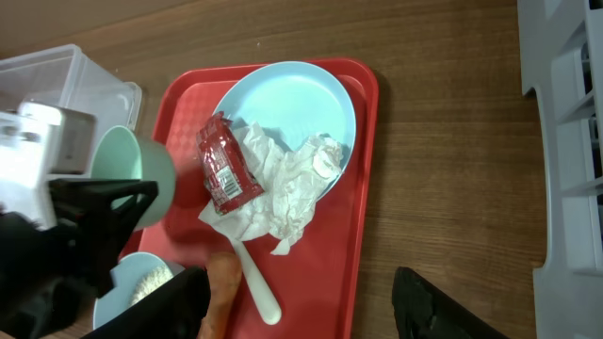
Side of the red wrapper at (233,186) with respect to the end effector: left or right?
Going by the photo, left.
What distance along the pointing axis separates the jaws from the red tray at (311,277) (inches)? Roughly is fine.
Still 6 inches.
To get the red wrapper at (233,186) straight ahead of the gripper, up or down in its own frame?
You'd move down.
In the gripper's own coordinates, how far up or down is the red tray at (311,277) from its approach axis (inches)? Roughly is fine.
Shift 6 inches down.
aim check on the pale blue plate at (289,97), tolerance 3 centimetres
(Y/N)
Y.
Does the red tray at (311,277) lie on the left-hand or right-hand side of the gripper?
Confirmed: right.
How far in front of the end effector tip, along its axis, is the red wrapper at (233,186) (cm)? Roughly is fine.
Something like 21 centimetres.
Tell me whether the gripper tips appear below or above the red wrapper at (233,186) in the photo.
The gripper tips appear below the red wrapper at (233,186) in the photo.
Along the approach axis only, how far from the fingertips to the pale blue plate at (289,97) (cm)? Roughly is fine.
That'd be 29 centimetres.
